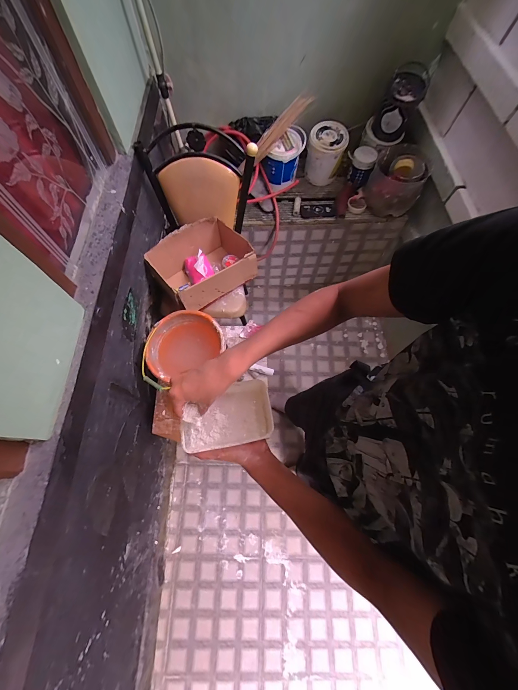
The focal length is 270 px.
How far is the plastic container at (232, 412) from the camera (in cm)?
51.5
